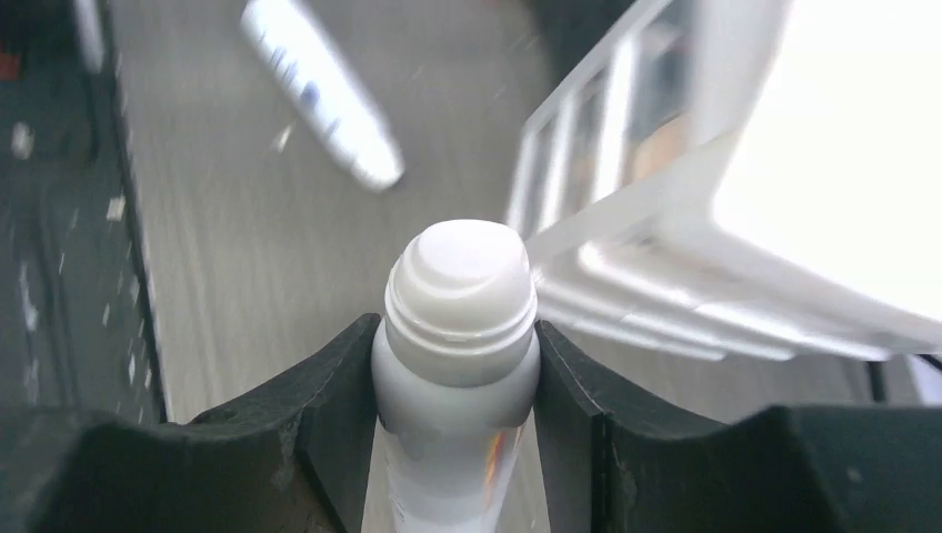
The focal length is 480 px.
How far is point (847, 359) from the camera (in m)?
0.491
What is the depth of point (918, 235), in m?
0.212
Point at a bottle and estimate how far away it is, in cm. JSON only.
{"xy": [456, 344], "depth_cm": 10.1}
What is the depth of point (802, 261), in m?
0.193
